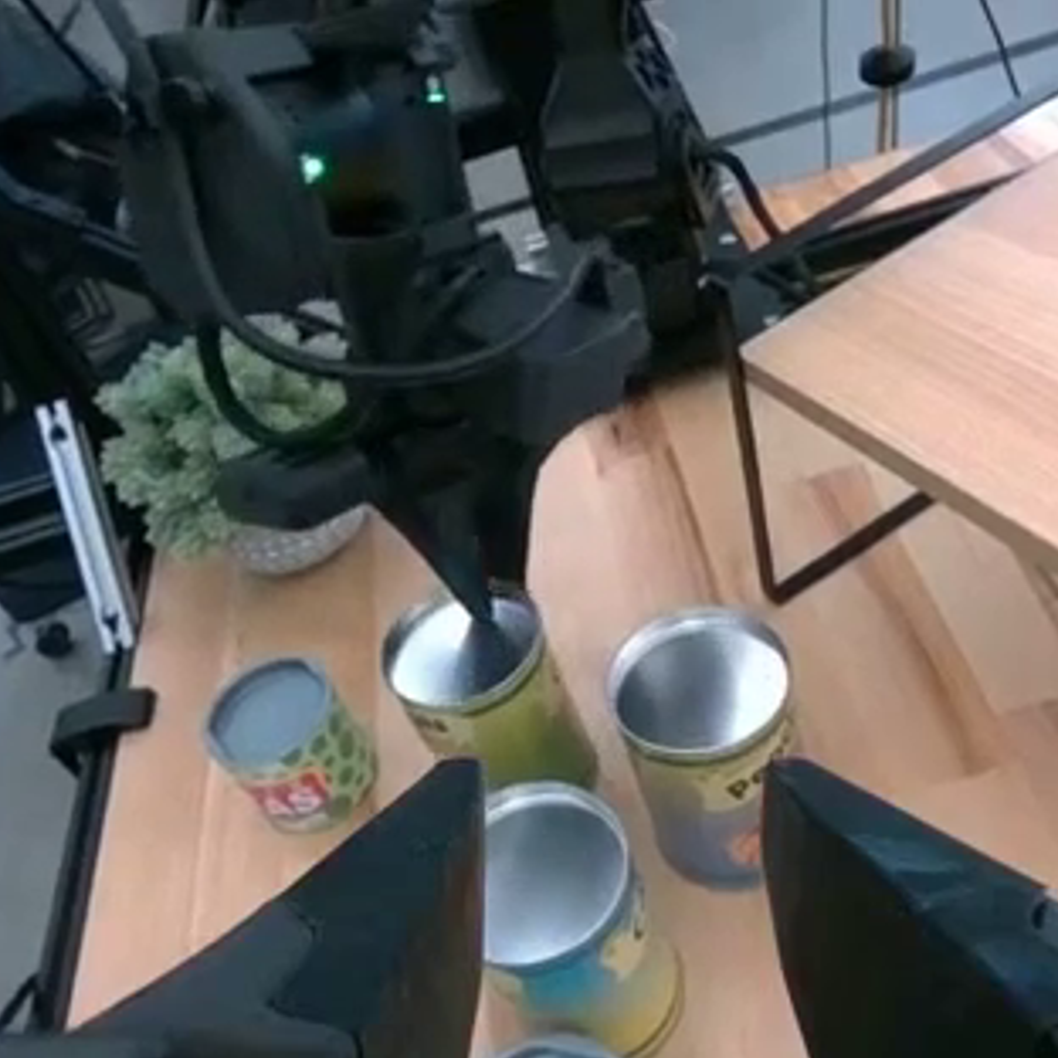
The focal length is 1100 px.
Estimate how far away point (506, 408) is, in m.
0.372
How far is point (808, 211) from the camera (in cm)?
76.3
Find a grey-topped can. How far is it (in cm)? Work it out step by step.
Pixel: (469, 673)
Edge pixels: (417, 730), (559, 673)
Size in the image = √((559 − 417)² + (730 − 673)²) = 153 px
Actual size ≈ 6.1 cm
Depth = focal length × actual size ÷ size in the image = 1100 × 6.1 ÷ 153 = 43.9 cm
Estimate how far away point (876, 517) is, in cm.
56.6
